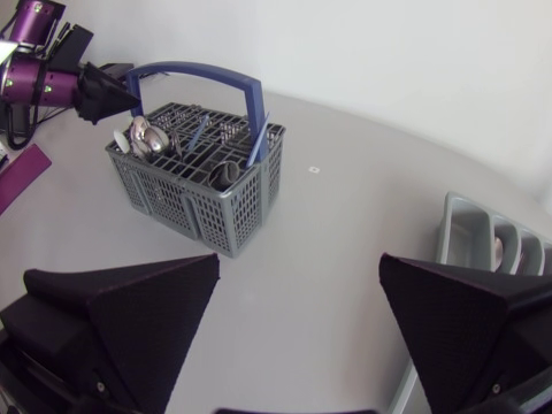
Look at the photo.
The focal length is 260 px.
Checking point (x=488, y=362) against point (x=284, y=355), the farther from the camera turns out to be point (x=284, y=355).
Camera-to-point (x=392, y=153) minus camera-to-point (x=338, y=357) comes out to 27.0 cm.
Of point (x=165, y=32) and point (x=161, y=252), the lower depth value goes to point (x=161, y=252).
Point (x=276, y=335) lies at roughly 26.9 cm from the camera.
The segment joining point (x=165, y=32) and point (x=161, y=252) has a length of 82.8 cm.
